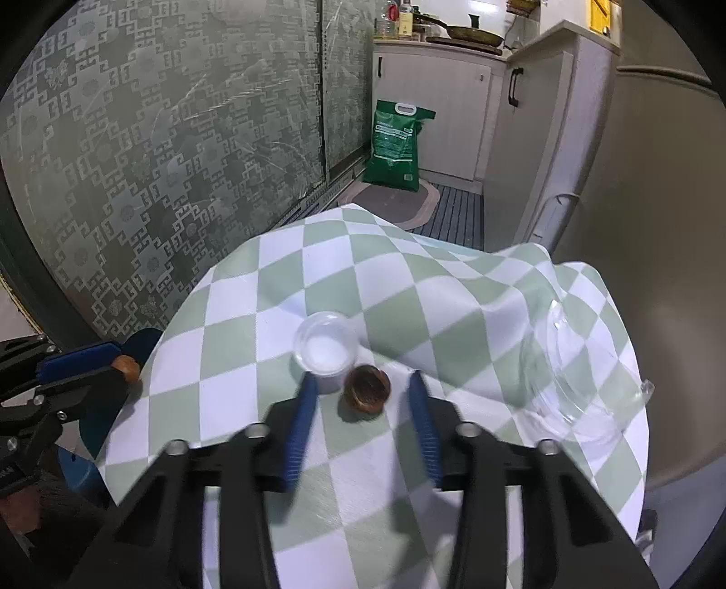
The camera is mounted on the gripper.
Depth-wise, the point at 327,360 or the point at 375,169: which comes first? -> point at 327,360
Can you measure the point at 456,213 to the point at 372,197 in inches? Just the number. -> 14.5
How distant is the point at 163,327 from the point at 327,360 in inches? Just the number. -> 20.4
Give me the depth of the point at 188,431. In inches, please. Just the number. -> 3.9
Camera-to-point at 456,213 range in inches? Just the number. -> 43.3
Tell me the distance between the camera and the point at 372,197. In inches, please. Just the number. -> 45.2
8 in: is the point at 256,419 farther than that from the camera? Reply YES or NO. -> NO.
